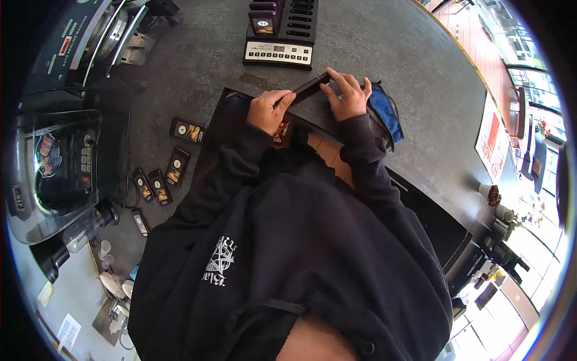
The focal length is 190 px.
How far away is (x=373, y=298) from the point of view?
0.15m

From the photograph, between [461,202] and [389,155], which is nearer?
[389,155]

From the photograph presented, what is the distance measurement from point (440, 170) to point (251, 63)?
0.59 m

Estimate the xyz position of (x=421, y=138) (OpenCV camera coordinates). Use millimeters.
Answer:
(364, -136, 394)

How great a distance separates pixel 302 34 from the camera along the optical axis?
0.937 feet

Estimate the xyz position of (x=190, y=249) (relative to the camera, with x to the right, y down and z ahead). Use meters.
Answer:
(-0.132, 0.083, 0.215)

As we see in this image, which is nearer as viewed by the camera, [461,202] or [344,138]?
[344,138]

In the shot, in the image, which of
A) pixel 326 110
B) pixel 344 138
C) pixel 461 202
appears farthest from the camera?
pixel 461 202

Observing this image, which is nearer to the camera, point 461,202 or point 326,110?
point 326,110

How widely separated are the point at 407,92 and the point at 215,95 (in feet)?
1.53

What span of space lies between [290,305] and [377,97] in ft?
1.41

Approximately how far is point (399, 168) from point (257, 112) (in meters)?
0.38

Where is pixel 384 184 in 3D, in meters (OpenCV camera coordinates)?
(0.182, -0.007, 0.317)

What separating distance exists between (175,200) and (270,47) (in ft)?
1.43

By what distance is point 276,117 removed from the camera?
0.32 meters

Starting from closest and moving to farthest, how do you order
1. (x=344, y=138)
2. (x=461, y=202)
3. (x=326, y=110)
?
1. (x=344, y=138)
2. (x=326, y=110)
3. (x=461, y=202)

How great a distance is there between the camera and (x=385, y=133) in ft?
1.21

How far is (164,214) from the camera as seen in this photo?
0.44m

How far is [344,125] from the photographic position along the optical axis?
1.054 feet

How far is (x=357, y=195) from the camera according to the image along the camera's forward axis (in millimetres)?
334

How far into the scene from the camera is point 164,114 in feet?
1.14

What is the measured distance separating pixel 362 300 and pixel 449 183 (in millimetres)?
565

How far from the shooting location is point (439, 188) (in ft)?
1.46
